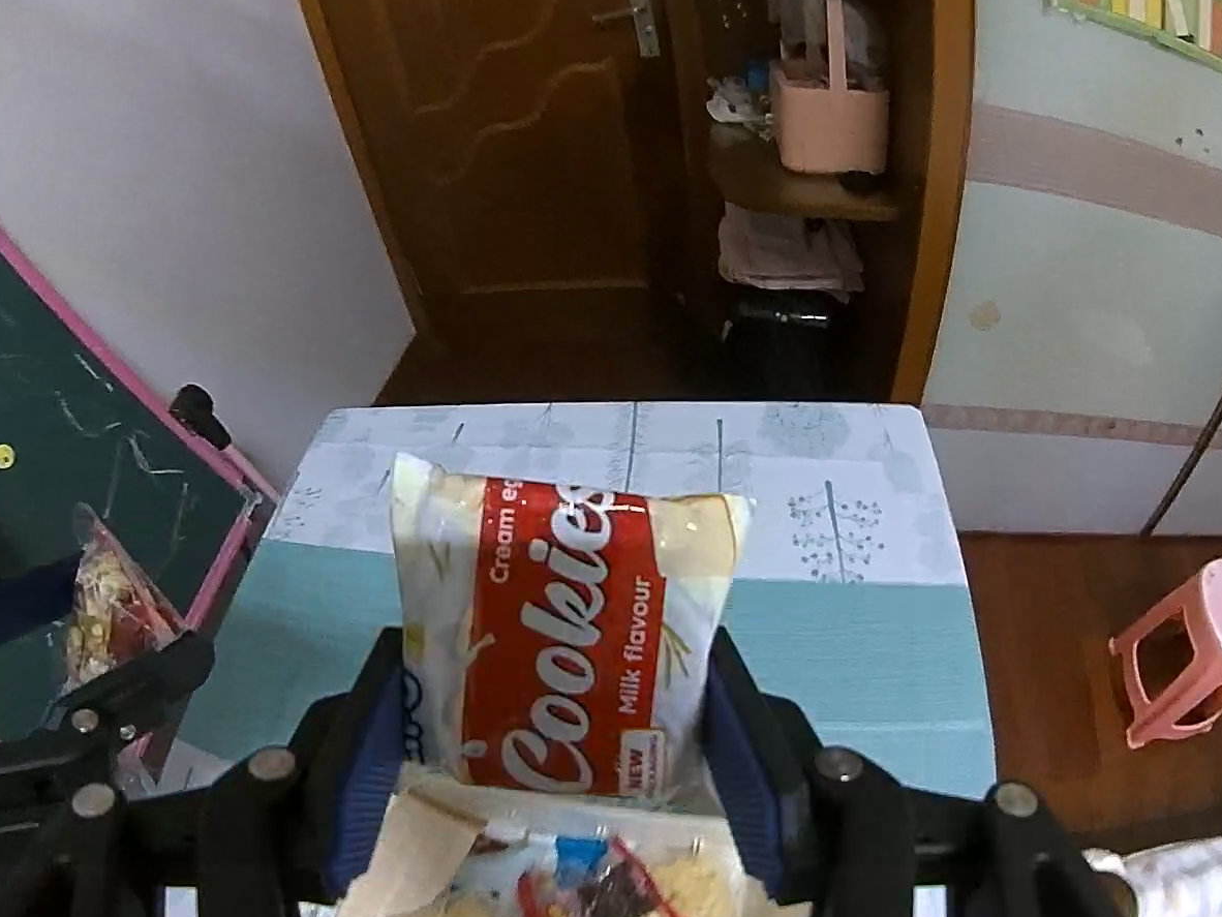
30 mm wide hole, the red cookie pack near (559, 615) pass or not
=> no
